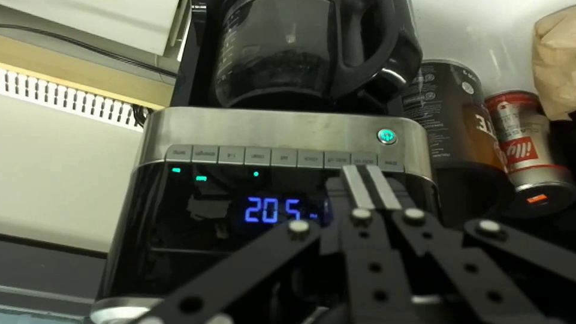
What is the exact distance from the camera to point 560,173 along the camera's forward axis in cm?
53.7

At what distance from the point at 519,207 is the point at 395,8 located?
37.9 cm

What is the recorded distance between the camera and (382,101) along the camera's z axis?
307 mm

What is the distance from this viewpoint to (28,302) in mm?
495

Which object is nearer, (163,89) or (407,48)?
(407,48)

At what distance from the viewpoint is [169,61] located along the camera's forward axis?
712 millimetres

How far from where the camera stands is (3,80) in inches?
22.43

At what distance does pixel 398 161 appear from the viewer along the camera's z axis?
10.37 inches

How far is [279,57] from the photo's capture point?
1.107 ft

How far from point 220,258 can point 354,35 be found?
0.209 metres

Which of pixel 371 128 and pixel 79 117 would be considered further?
pixel 79 117

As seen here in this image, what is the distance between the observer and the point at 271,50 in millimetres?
343

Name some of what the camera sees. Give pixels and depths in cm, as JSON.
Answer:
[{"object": "round green-lit button", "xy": [386, 135], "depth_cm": 27.3}, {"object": "lit blue display", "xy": [273, 209], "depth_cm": 25.4}]

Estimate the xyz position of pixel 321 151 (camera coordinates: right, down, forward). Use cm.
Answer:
(2.0, -0.6, 26.2)

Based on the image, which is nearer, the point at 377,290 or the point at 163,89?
the point at 377,290

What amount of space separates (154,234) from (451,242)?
0.173 meters

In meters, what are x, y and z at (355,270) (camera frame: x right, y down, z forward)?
(0.015, 0.024, 0.098)

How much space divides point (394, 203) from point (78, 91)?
554 millimetres
